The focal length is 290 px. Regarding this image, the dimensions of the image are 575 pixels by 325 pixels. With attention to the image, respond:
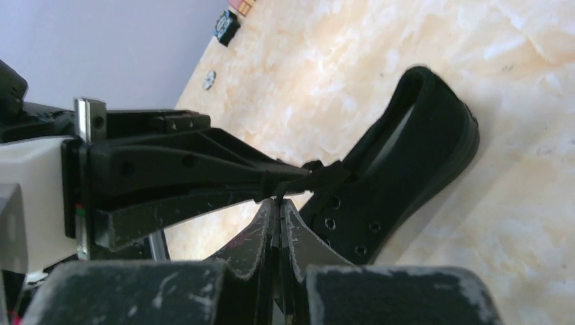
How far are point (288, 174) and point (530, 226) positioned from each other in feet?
0.49

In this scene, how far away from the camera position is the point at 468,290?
0.104 ft

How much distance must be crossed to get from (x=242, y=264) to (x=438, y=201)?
18.6 centimetres

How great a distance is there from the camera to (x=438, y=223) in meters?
0.21

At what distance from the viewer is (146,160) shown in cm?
14.0

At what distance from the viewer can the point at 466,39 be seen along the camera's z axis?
23.1 centimetres

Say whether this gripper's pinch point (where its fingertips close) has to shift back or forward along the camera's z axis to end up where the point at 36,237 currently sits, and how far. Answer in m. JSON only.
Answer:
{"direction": "back", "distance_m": 0.021}

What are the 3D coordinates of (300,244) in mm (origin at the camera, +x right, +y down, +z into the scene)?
(4, 24, 88)

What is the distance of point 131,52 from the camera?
2.029 feet

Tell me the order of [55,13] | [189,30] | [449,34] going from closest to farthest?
[449,34] < [55,13] < [189,30]

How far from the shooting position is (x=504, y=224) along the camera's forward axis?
7.14 inches

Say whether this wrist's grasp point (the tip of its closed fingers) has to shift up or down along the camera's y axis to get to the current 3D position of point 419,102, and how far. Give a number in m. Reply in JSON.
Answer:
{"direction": "up", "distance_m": 0.057}

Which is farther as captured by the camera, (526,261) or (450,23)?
(450,23)

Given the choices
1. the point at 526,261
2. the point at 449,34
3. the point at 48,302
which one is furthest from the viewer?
the point at 449,34

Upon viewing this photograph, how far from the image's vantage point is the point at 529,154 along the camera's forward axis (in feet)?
0.60

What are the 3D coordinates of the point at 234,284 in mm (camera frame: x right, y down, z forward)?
(-7, 17, 40)

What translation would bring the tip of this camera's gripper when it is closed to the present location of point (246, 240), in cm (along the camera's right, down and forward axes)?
(-0.9, 0.3, -5.8)

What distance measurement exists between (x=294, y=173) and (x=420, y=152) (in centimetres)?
8.0

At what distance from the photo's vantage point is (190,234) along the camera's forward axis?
455 mm

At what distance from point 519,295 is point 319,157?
0.19 metres

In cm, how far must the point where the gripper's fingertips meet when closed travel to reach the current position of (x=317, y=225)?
7.6

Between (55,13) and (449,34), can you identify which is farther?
(55,13)

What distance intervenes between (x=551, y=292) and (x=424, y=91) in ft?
0.43

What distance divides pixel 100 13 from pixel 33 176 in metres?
0.59

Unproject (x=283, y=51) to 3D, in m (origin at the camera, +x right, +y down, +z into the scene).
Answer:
(-0.006, -0.158, 0.411)

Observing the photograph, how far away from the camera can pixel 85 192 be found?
5.21 inches
